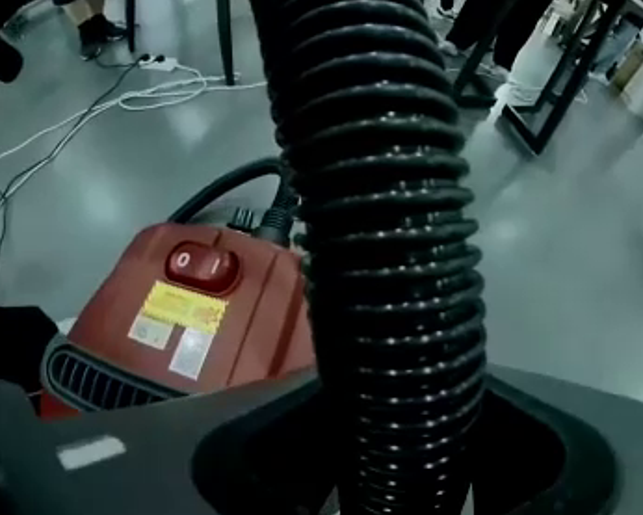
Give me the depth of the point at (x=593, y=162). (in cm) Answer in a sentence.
Looking through the camera, the point at (x=593, y=162) is about 98.1 cm away.
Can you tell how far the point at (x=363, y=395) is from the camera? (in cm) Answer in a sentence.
The distance from the camera to the point at (x=363, y=395) is 6.7 cm.
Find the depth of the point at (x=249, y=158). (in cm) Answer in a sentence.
The estimated depth of the point at (x=249, y=158) from the camera is 83.0 cm.
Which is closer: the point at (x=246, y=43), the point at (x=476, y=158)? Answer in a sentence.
Between the point at (x=246, y=43) and the point at (x=476, y=158), the one closer to the camera is the point at (x=476, y=158).
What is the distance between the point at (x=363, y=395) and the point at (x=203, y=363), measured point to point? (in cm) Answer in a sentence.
The actual distance between the point at (x=363, y=395) and the point at (x=203, y=363) is close to 14.9 cm.
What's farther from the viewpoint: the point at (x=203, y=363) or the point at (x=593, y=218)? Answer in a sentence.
Of the point at (x=203, y=363) and the point at (x=593, y=218), the one sitting further away is the point at (x=593, y=218).
